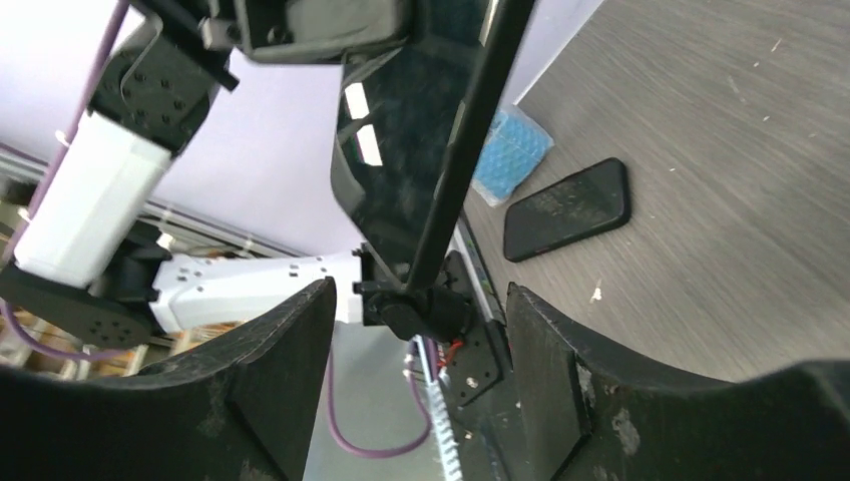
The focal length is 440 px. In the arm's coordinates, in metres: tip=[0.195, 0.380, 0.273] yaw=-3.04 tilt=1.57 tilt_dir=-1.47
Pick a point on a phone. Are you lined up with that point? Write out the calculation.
Phone: at (579, 207)
Where the gripper would land if lowered vertically: (730, 430)
Offset right in the image ≈ -0.047 m
Offset up in the image ≈ 0.220 m
Image right, in the arm's axes = (cos(yaw), sin(yaw)) = (cos(-3.04), sin(-3.04)) = (-0.995, -0.101)
Image up, in the arm's axes = (-sin(yaw), cos(yaw)) = (0.101, -0.995)
Move = offset right × image right + offset up × image up = -0.047 × (-0.995, -0.101) + 0.220 × (0.101, -0.995) = (0.069, -0.214) m
Target = tip + move = (0.195, 0.380) + (0.069, -0.214) = (0.264, 0.166) m
Distance to move = √(0.069² + (-0.214)²) = 0.225 m
Lined up (within 0.02 m)? 0.225 ≥ 0.02, so no
